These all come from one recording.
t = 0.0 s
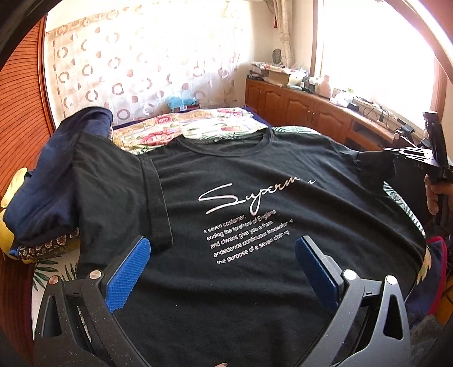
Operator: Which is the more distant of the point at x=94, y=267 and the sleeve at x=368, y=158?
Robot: The sleeve at x=368, y=158.
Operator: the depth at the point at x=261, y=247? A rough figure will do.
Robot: 7 in.
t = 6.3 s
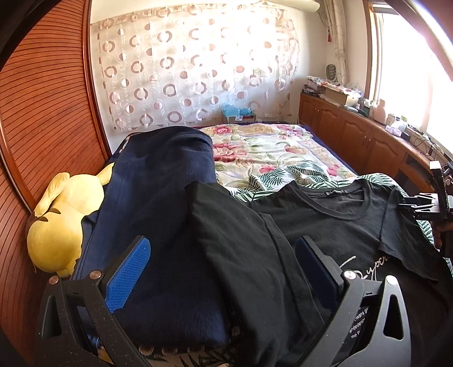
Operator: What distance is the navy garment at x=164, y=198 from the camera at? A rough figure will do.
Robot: 7 in.
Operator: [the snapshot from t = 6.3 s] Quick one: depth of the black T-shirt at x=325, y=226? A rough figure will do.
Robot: 9 in.
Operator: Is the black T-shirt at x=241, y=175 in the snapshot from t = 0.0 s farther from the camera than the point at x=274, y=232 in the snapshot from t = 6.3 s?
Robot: Yes.
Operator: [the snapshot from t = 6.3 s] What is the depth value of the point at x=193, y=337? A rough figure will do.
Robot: 4 in.
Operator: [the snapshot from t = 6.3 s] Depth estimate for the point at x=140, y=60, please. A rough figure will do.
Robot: 49 in.
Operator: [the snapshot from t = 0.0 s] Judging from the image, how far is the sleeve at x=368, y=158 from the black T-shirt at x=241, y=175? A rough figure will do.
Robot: 12 in.
